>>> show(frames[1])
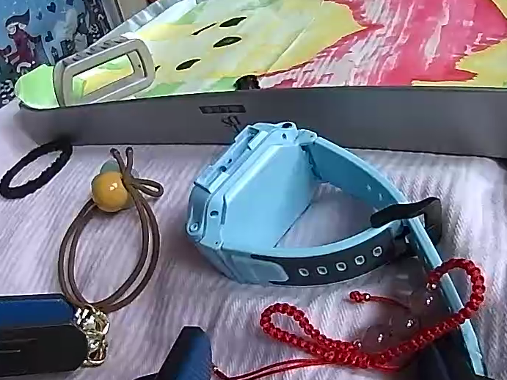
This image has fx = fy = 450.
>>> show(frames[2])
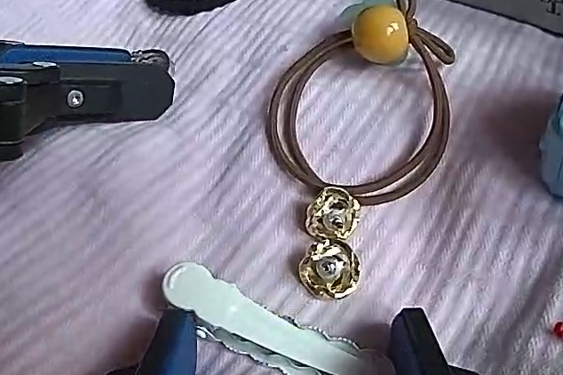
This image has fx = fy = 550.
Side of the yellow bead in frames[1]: left.
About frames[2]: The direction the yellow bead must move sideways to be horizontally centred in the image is left.
